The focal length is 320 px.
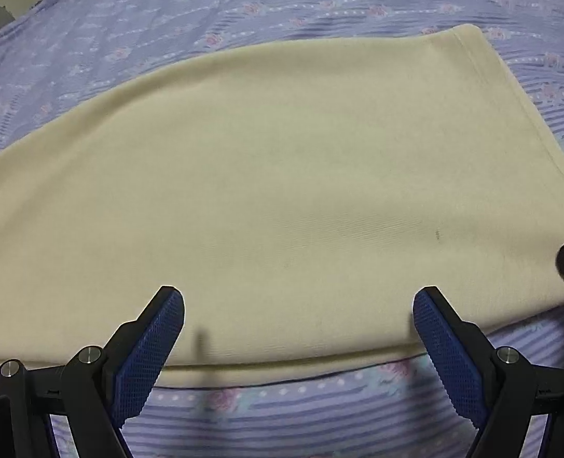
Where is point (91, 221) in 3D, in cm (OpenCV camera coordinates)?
(-14.0, -0.3, 20.5)

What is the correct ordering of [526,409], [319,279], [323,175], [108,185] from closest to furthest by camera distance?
[526,409] < [319,279] < [323,175] < [108,185]

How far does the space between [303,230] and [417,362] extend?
0.09 m

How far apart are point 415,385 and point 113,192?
227mm

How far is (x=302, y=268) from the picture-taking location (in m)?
0.17

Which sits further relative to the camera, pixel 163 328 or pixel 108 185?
pixel 108 185

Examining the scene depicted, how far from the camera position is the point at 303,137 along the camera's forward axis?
7.83 inches

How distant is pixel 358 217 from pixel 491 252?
3.08 inches

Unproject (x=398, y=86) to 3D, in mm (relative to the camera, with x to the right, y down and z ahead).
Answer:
(85, -103, 206)

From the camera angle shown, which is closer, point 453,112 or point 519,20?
point 453,112

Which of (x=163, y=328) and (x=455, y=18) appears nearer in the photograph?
(x=163, y=328)

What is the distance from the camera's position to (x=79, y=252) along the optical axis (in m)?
0.20

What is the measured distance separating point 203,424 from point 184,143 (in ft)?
0.59

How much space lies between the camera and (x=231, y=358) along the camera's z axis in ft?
0.49

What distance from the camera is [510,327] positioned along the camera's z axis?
0.13 meters

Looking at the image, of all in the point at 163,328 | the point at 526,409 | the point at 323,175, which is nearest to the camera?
the point at 526,409

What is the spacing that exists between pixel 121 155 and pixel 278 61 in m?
0.14

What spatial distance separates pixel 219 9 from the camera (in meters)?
0.31

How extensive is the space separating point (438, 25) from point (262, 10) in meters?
0.19

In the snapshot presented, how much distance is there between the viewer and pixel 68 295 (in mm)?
187

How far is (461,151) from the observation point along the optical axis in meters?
0.17

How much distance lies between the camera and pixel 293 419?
0.14 meters

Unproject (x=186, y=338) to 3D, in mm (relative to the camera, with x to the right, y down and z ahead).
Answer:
(-50, 58, 157)
